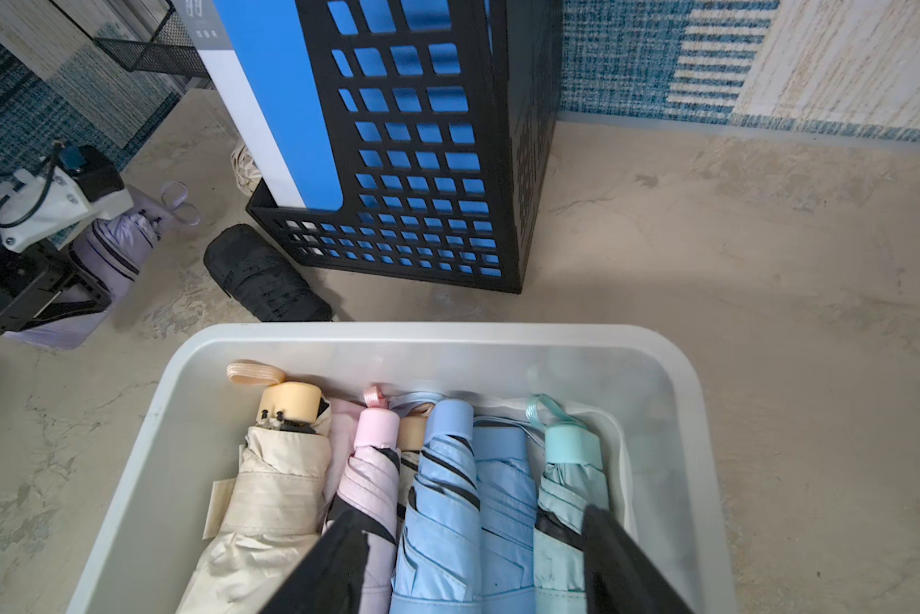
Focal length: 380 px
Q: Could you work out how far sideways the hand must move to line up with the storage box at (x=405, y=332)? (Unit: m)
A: Left 0.039 m.
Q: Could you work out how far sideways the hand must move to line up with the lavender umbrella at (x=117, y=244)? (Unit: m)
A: Left 0.335 m.
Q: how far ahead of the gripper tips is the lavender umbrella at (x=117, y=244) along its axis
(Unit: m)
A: Around 0.281 m.
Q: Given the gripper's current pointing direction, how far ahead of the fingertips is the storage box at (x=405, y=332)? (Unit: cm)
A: Around 12.4 cm.
